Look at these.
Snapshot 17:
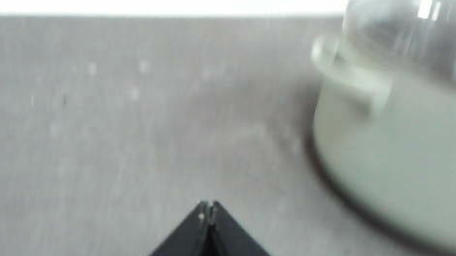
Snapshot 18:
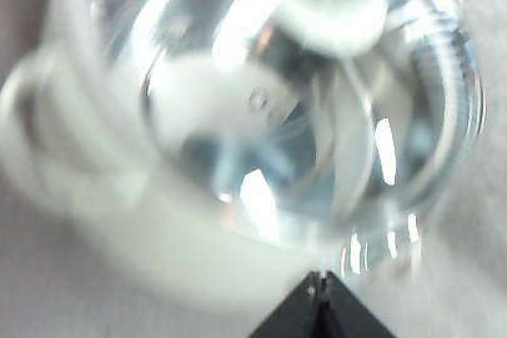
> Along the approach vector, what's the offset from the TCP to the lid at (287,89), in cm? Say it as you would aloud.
Twenty-five centimetres.
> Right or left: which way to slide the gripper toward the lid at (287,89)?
Left.
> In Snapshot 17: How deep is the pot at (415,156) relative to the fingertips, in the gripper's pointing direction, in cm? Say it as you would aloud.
Sixteen centimetres.
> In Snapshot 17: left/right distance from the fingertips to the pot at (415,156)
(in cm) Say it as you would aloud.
Right fourteen centimetres.
